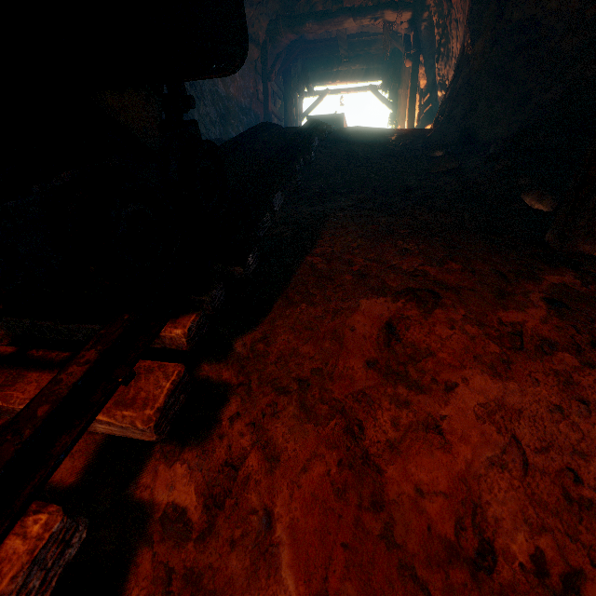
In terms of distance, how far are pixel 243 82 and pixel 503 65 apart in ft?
23.9

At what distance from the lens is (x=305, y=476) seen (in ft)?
2.97

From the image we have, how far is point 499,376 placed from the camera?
101 cm

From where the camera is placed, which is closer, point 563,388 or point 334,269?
point 563,388

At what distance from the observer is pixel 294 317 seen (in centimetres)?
144

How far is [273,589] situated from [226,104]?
9.58 m

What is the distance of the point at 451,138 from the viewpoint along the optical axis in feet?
13.5

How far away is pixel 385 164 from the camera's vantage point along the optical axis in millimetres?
3467

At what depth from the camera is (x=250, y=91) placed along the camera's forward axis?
8867mm

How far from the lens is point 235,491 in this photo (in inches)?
36.0

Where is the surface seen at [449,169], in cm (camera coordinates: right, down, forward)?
(154, -131, 303)

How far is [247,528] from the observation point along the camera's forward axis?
2.82 ft

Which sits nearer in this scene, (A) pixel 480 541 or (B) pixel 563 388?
(A) pixel 480 541

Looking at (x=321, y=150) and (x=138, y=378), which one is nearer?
(x=138, y=378)

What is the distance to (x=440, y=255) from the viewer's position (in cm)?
152

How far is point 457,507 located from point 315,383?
550 mm

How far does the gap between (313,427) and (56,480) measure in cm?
81

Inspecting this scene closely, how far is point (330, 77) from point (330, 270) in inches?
558

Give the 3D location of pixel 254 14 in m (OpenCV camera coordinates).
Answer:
(-1.13, -7.40, 7.78)

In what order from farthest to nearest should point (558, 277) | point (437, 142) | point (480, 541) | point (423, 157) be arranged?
point (437, 142), point (423, 157), point (558, 277), point (480, 541)

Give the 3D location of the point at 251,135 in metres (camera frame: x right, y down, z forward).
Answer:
(-0.59, -2.09, 3.84)

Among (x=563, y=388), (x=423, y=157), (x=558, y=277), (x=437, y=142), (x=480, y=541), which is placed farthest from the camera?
(x=437, y=142)

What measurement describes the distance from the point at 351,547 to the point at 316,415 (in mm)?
365
